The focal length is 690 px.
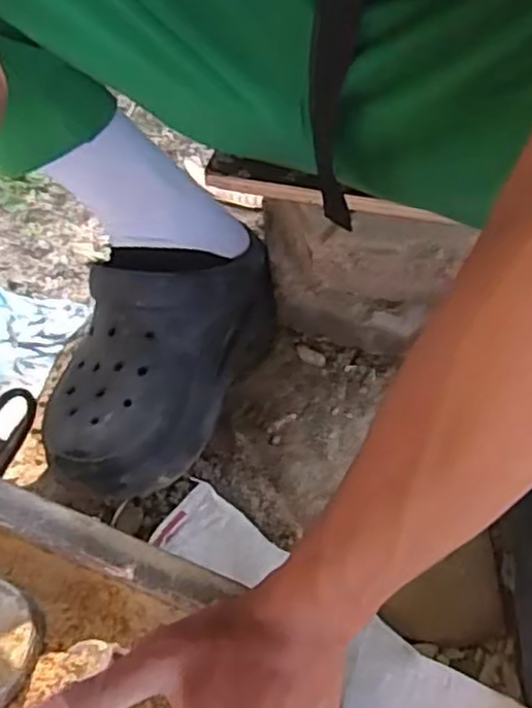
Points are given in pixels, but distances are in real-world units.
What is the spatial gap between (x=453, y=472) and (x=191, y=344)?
0.343 meters

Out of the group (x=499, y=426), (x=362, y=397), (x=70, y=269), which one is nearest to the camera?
(x=499, y=426)

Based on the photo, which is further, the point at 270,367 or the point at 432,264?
the point at 270,367

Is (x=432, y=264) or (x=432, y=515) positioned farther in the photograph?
(x=432, y=264)

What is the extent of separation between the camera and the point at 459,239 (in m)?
0.515

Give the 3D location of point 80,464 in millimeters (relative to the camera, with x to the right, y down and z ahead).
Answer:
(-118, 73, 480)

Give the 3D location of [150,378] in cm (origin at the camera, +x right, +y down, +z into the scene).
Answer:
(-7.8, 1.8, 50.6)

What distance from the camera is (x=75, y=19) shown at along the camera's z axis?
0.408 m

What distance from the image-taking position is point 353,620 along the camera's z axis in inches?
12.25

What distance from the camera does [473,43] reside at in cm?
30.4

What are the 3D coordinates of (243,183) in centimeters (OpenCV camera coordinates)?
(-1.4, -13.2, 54.8)

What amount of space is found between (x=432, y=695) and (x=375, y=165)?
0.320 metres

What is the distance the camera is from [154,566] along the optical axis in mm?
392

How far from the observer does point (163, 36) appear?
0.400m

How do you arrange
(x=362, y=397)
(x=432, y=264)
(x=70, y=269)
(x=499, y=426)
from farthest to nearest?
(x=70, y=269) > (x=362, y=397) > (x=432, y=264) > (x=499, y=426)

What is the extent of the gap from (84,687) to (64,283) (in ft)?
1.429

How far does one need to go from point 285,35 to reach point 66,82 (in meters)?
0.176

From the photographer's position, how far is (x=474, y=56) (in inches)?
11.94

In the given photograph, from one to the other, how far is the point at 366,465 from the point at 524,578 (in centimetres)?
23.5

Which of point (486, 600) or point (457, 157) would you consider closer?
point (457, 157)

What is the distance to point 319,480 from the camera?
21.17 inches

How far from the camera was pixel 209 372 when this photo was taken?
1.818 feet

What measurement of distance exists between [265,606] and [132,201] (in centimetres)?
32.2
